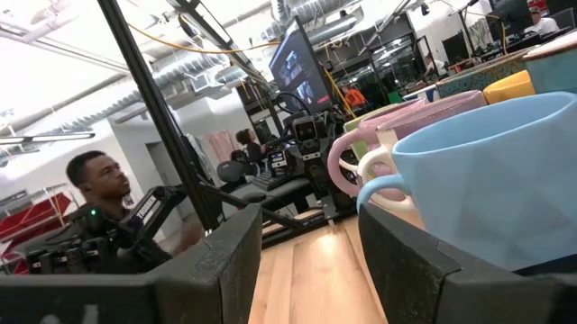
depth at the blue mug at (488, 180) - 0.13 m
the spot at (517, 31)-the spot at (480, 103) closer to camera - The spot at (480, 103)
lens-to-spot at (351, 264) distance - 0.55 m
